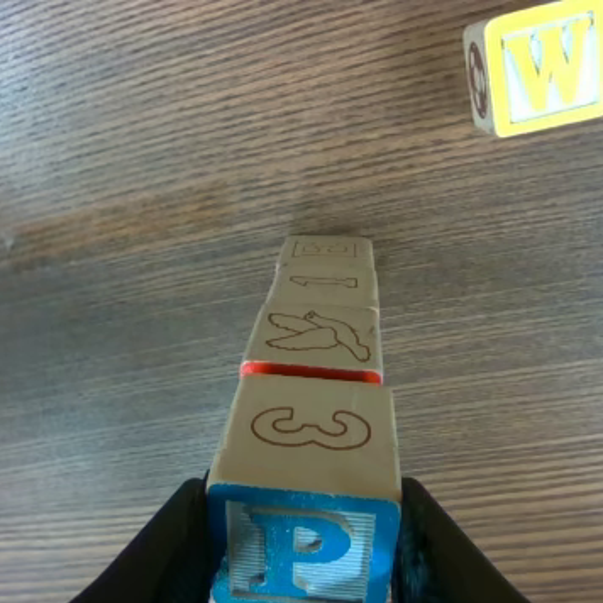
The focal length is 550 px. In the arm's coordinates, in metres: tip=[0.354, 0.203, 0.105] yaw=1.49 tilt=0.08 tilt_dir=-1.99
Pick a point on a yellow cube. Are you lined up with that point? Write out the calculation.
Yellow cube: at (539, 58)
Spot straight below the gripper: (301, 505)
Gap right in the image ≈ 0.053 m
Gap up in the image ≈ 0.073 m
Image right, in the arm's axes = (cos(yaw), sin(yaw)) = (cos(1.49), sin(1.49)) = (0.081, 0.997)
Image up, in the arm's axes = (-sin(yaw), cos(yaw)) = (-0.997, 0.081)
Move = gap right × image right + gap up × image up = 0.053 × (0.081, 0.997) + 0.073 × (-0.997, 0.081) = (-0.068, 0.059) m
Goal = tip + move = (0.354, 0.203) + (-0.068, 0.059) = (0.286, 0.262) m
Length of the move = √((-0.068)² + 0.059²) = 0.090 m
Lined up (within 0.02 m)? 0.090 ≥ 0.02, so no
